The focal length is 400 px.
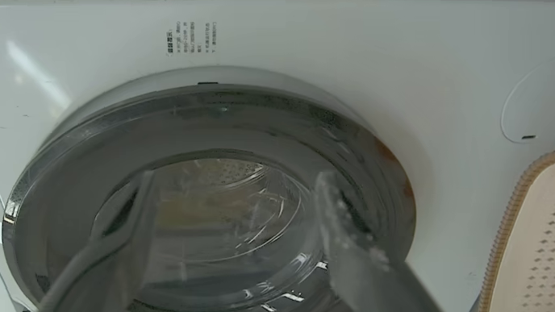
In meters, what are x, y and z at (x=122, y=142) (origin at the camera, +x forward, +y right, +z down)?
(0.359, -0.146, -0.014)

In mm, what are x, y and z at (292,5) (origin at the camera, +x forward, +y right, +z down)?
(379, 13, -143)

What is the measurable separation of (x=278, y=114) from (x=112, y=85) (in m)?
0.17

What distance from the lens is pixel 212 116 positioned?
36.6cm

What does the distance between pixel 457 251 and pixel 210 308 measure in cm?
39.8

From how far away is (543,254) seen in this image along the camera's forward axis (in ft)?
1.69

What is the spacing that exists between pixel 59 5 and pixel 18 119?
0.13 m

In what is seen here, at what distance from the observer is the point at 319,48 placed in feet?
1.34

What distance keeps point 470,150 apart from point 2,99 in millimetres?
548

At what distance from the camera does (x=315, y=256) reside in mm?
581

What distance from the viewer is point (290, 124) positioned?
1.278ft

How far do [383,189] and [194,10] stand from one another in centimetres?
27.8

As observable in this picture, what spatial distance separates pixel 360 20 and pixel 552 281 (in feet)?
1.36

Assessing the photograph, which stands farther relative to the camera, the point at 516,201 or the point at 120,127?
the point at 516,201

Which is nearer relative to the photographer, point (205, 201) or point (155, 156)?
point (155, 156)

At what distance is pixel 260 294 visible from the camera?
62.5 centimetres

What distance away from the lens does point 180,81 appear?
1.179ft

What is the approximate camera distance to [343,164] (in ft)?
1.41

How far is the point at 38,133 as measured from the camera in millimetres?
392

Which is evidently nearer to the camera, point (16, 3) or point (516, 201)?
point (16, 3)

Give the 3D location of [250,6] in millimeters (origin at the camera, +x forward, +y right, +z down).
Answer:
(370, -26, -140)
